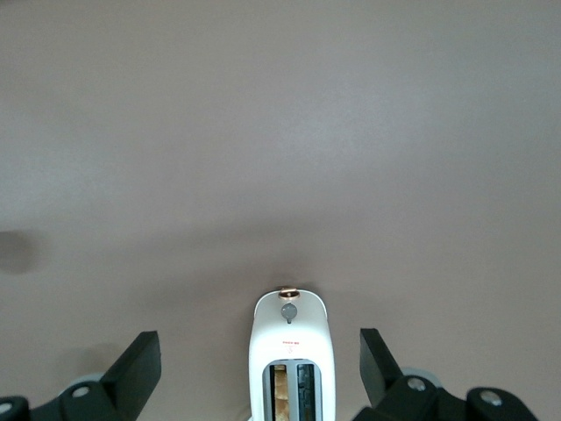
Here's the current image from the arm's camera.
In the photo, does the toaster at <291, 351> appear to the left of the hand? no
How far does the hand have to reach forward to get level with the toaster at <291, 351>? Round it. Say it as you would aloud. thirty-one centimetres
